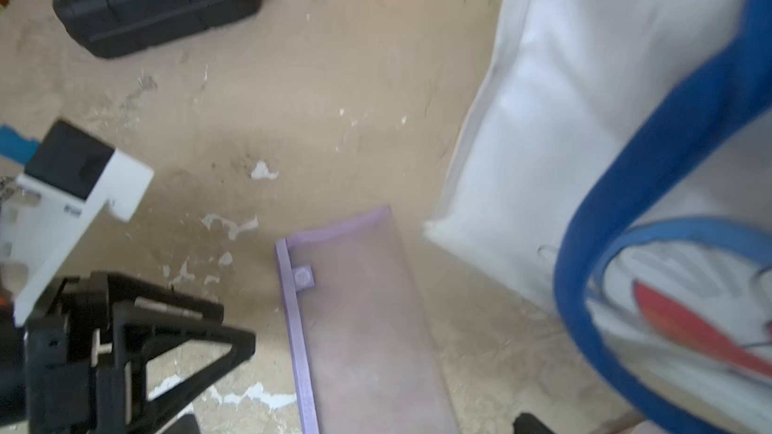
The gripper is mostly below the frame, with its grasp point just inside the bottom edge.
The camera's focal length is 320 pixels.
Question: Straight-line distance, gripper fingertips to the canvas bag located at (x=539, y=143)? [centimeters]
Answer: 14.0 cm

Question: Tell me the along-axis distance from the gripper's tips to the pouch located at (x=374, y=362). [centimeters]
Answer: 13.5 cm

Question: how much do we shift the wrist sideways to center the fingers on the pouch located at (x=374, y=362)
[centimeters]
Answer: 1.5 cm to the right

